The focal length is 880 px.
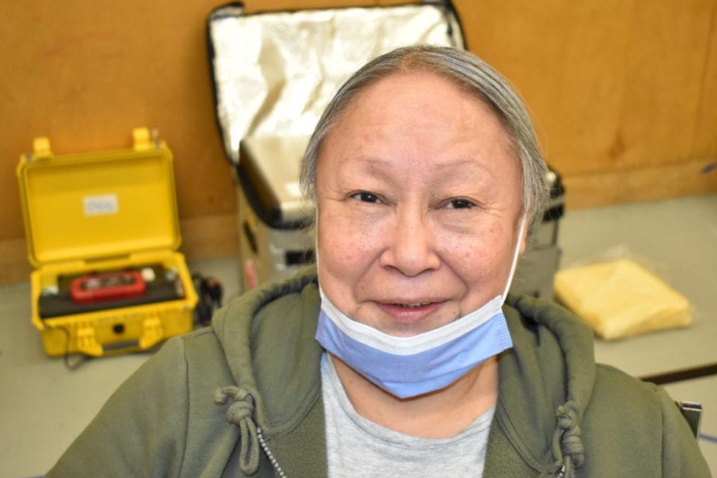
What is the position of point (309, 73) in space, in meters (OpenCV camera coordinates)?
(-0.14, -0.49, 2.58)

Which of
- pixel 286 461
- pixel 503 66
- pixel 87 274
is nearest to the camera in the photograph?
pixel 286 461

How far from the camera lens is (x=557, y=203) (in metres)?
2.23

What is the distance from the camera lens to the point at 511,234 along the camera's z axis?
1.18 meters

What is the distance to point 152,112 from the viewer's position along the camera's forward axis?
267cm

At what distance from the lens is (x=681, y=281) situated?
9.00 feet

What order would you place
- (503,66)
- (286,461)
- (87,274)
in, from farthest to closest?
(503,66), (87,274), (286,461)

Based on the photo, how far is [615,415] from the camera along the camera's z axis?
118 centimetres

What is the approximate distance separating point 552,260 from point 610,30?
3.72 feet

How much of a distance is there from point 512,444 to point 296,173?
1171mm

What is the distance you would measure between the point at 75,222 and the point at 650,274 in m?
1.71

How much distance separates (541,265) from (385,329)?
121cm

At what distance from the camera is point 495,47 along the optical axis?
2923mm

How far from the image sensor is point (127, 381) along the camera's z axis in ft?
3.92

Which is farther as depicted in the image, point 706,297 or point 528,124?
point 706,297

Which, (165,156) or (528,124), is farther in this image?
(165,156)

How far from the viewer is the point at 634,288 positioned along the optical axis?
2.55 meters

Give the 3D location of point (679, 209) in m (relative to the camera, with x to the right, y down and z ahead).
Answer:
(1.19, -0.11, 3.26)

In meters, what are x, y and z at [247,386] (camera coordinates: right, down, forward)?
(-0.15, 0.20, 1.16)

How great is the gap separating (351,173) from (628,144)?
2.33 m

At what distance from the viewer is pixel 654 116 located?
3.21 metres

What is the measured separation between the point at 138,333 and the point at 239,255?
46cm

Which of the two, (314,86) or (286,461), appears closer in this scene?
(286,461)
